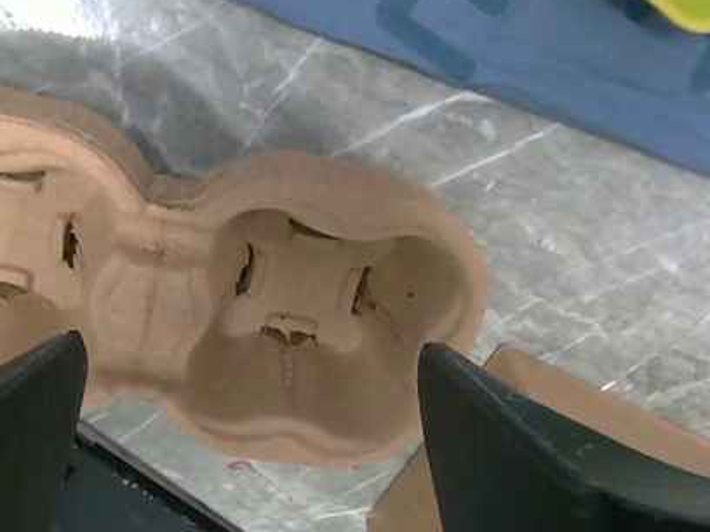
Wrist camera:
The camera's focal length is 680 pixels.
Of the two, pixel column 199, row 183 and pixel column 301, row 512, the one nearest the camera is pixel column 199, row 183.
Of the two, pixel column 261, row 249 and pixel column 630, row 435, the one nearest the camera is pixel column 261, row 249.
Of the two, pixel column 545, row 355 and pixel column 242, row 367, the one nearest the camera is pixel column 242, row 367.
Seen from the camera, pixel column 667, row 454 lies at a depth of 32.5 cm.
